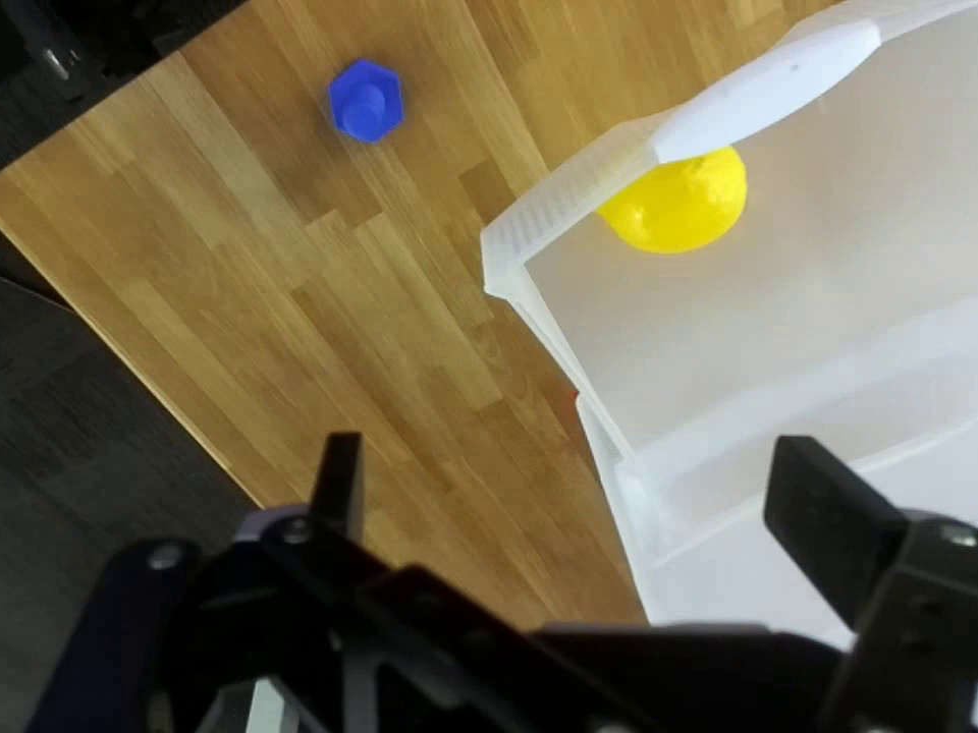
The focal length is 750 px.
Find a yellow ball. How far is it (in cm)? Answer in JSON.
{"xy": [672, 212], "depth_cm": 32.3}
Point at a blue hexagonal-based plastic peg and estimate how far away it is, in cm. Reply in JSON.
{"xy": [365, 93], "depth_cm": 46.3}
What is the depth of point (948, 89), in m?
0.347
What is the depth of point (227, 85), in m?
0.474
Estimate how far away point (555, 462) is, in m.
0.630
